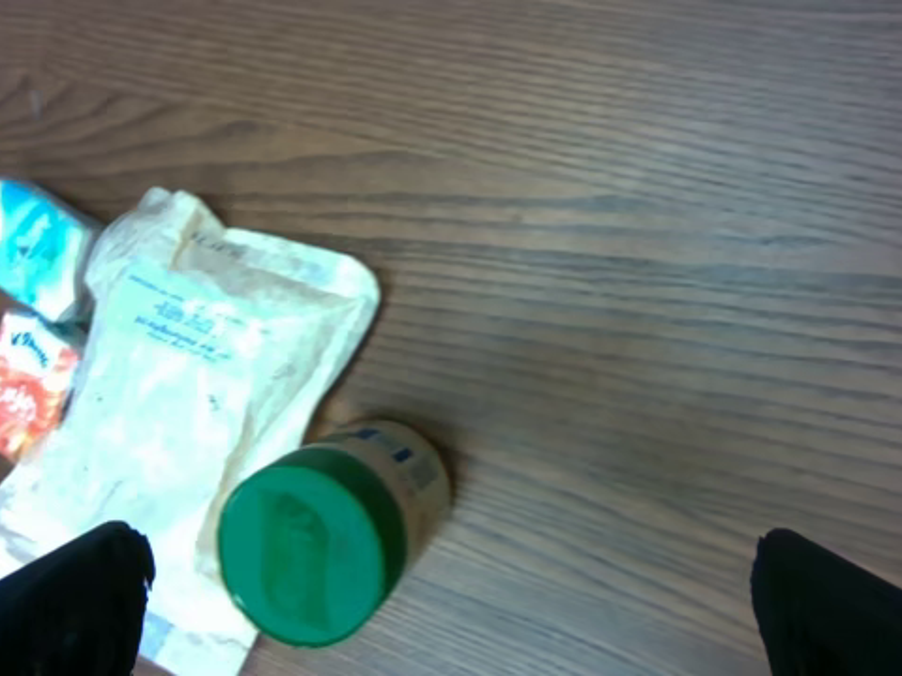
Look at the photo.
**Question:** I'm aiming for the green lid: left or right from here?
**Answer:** Left

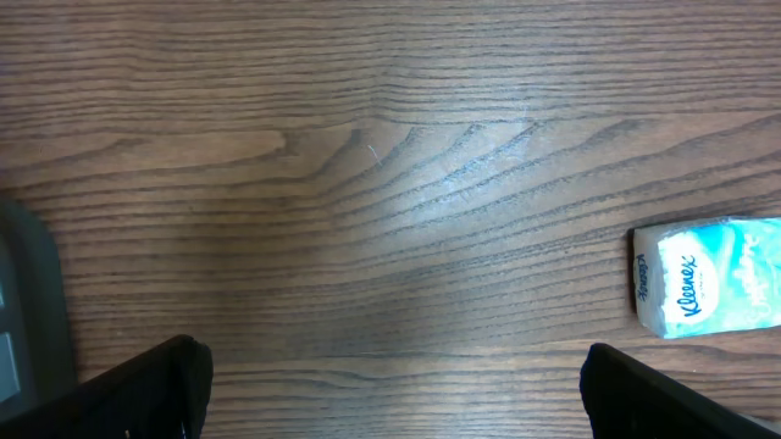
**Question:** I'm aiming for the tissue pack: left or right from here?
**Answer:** Right

